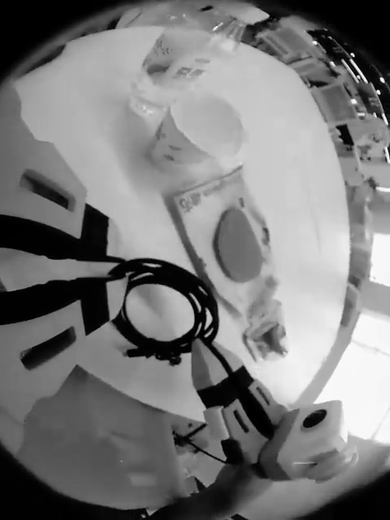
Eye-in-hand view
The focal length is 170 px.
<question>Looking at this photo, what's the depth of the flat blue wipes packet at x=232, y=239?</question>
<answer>216 millimetres</answer>
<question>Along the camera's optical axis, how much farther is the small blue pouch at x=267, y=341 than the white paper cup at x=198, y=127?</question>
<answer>211 millimetres</answer>
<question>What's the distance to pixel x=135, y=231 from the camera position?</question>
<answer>164 millimetres</answer>
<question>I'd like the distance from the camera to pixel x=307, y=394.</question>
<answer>1380 millimetres</answer>
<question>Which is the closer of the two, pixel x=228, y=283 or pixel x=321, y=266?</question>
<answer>pixel x=228, y=283</answer>
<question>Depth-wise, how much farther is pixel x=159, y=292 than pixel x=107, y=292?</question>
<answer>111 millimetres</answer>
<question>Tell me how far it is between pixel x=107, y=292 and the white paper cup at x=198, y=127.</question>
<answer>128 millimetres</answer>
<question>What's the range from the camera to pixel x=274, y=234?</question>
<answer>284 millimetres</answer>
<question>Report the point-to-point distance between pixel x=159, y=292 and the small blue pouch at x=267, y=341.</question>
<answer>250 millimetres</answer>
